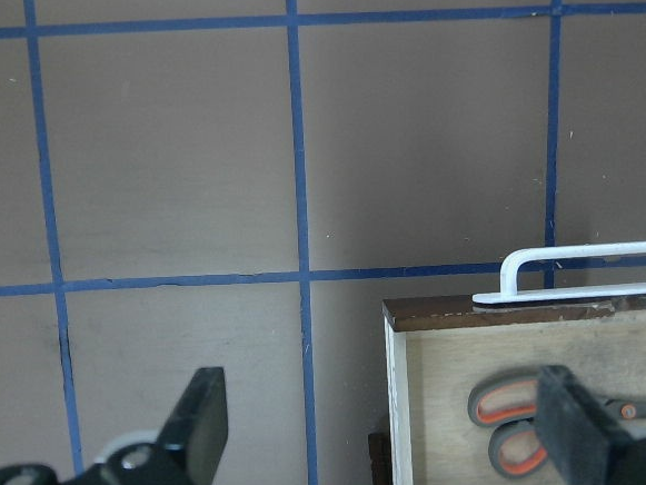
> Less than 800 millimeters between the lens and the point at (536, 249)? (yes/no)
yes
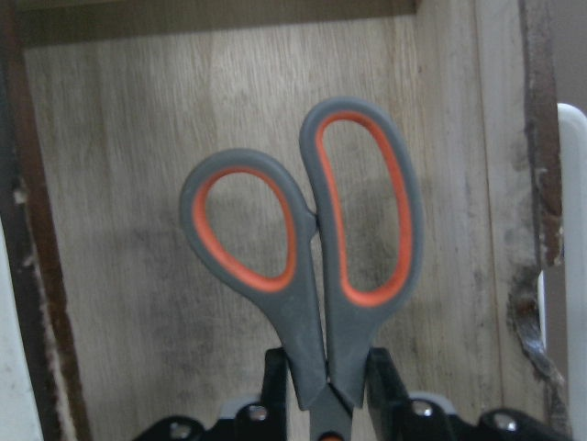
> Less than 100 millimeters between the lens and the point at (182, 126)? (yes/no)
no
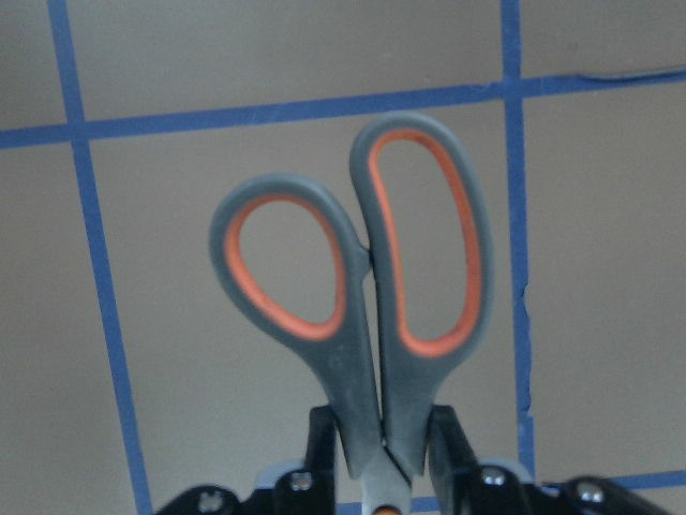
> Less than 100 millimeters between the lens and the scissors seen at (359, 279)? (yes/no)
no
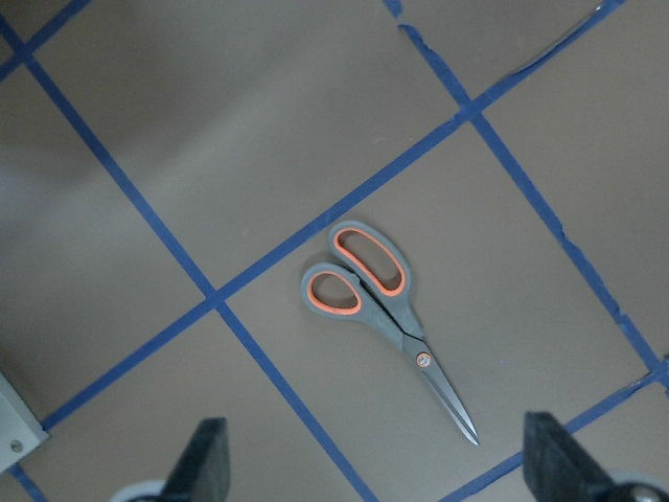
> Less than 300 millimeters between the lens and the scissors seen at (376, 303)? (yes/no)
no
